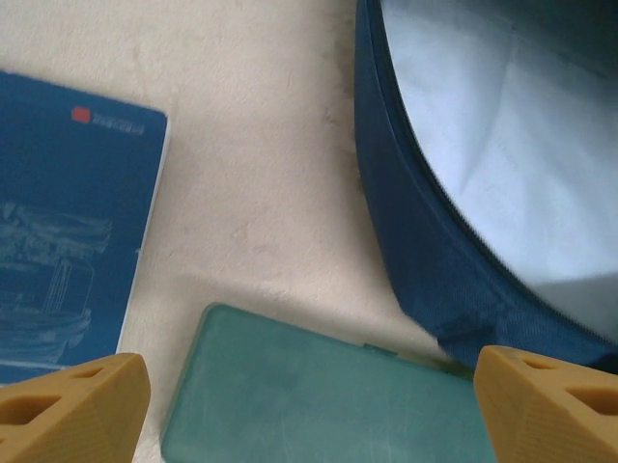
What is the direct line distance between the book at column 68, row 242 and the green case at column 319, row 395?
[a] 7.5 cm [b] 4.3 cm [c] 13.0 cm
[c]
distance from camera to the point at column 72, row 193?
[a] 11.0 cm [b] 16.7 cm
[b]
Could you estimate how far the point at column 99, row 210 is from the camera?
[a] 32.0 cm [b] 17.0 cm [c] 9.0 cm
[b]
